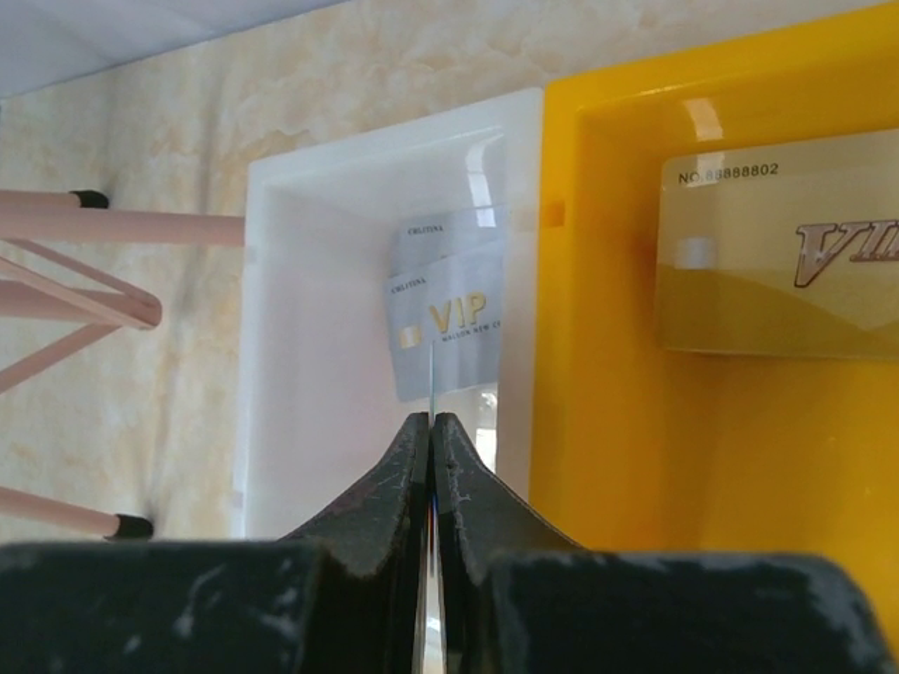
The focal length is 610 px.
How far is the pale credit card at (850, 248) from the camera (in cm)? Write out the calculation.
Physical size ~ 5.3 cm
Endpoints: (850, 136), (850, 355)
Apparent size = 355 - 136 = 219 px
Distance = focal length * physical size / apparent size = 610 * 5.3 / 219 = 14.8 cm
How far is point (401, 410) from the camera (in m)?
0.272
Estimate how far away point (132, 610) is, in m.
0.031
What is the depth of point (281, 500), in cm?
22.6
